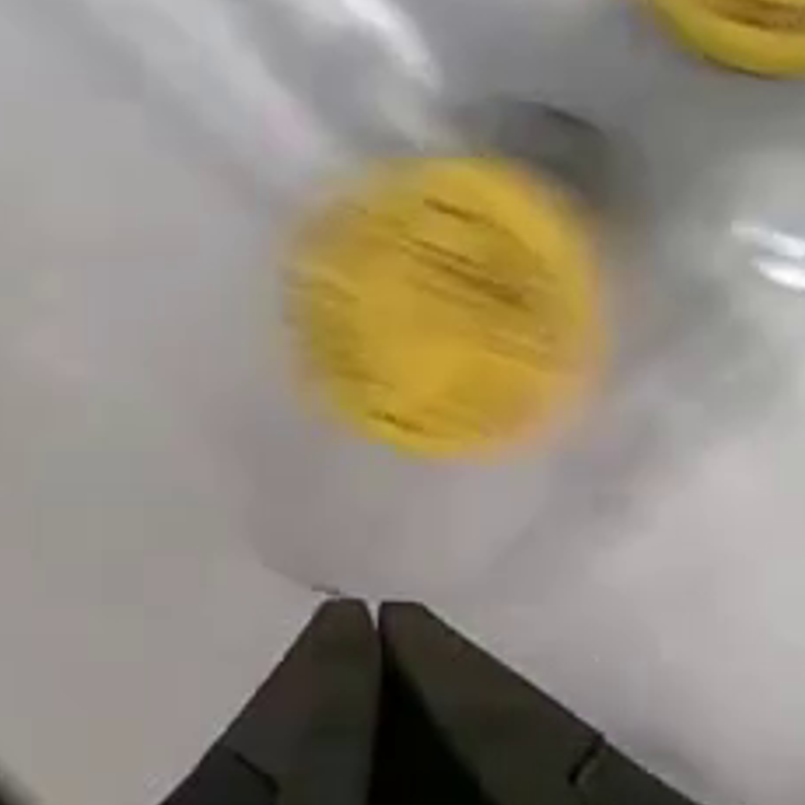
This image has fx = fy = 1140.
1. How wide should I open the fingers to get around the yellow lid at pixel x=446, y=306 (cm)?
4.8 cm
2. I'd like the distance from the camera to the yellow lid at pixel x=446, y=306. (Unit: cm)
17.5 cm
